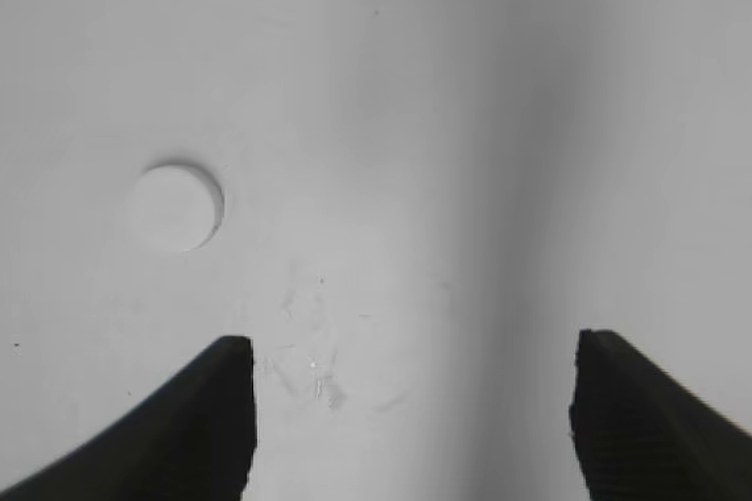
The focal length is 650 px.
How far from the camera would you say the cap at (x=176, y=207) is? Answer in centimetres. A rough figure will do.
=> roughly 30 centimetres
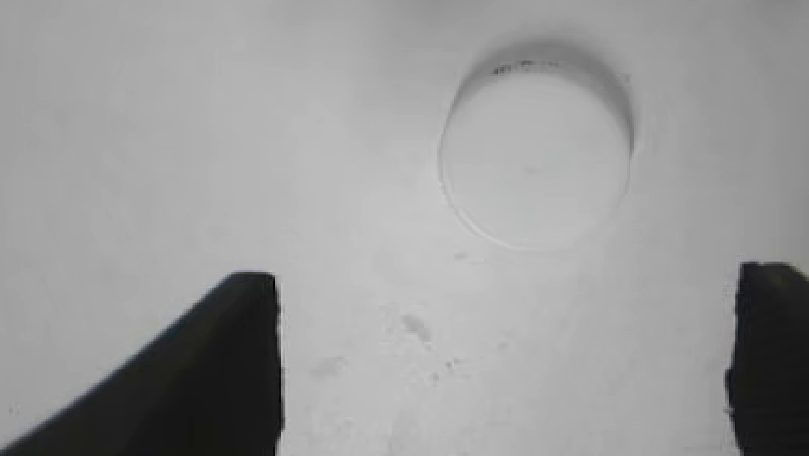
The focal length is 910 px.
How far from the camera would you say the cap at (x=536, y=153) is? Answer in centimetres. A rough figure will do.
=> roughly 20 centimetres
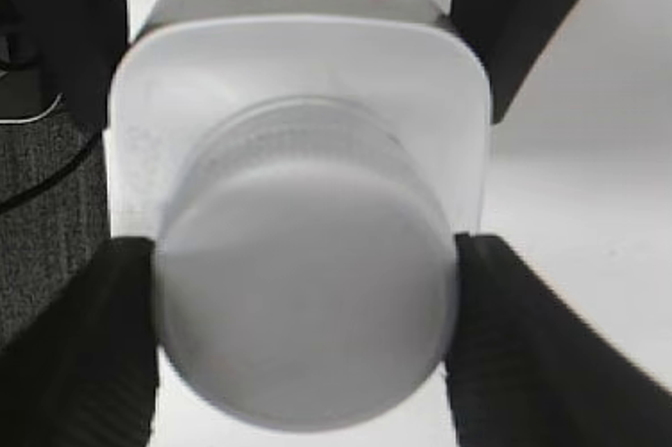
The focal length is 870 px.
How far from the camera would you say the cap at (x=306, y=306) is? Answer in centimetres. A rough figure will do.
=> roughly 11 centimetres
